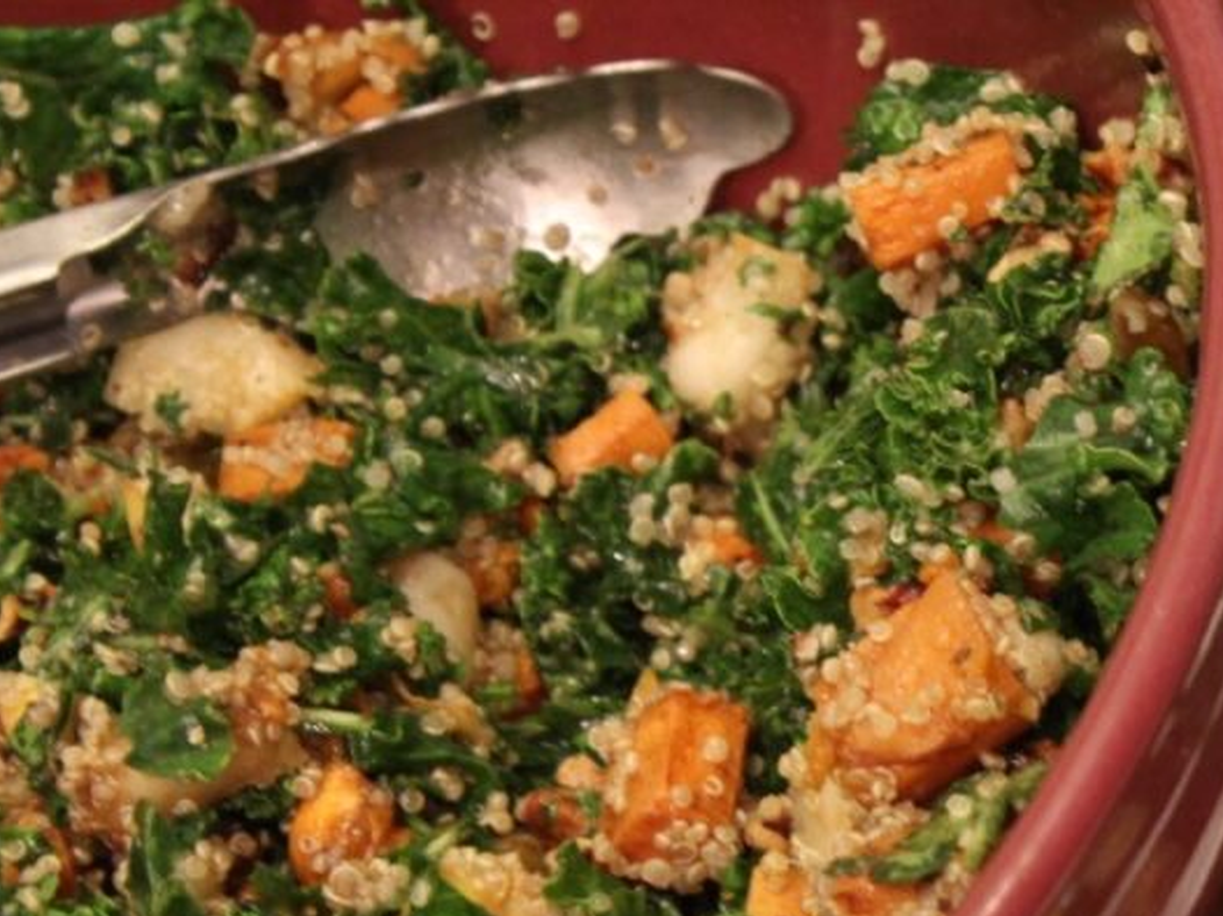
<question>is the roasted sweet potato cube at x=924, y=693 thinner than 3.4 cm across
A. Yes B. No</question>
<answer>A. Yes</answer>
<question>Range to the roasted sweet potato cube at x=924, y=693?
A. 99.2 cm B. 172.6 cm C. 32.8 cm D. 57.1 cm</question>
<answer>C. 32.8 cm</answer>
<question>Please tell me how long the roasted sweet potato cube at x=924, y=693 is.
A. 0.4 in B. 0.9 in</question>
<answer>B. 0.9 in</answer>
